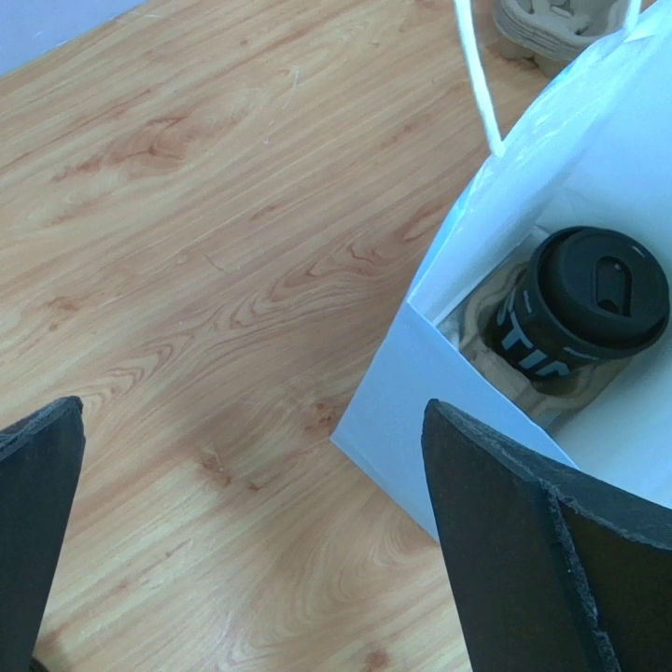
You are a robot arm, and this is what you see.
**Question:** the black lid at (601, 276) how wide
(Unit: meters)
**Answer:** ~0.08 meters

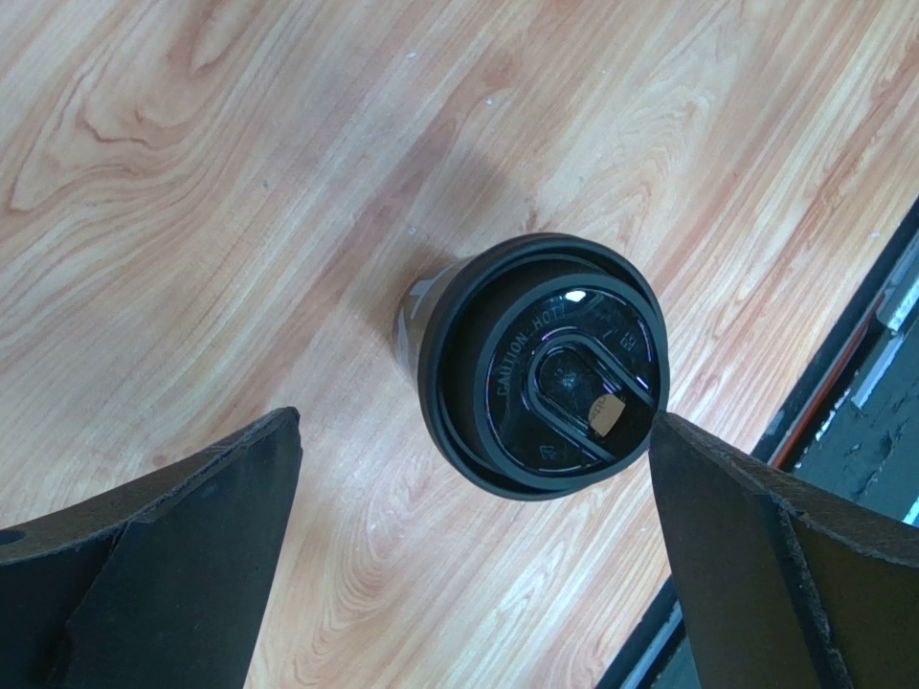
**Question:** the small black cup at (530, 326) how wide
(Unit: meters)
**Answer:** ~0.08 meters

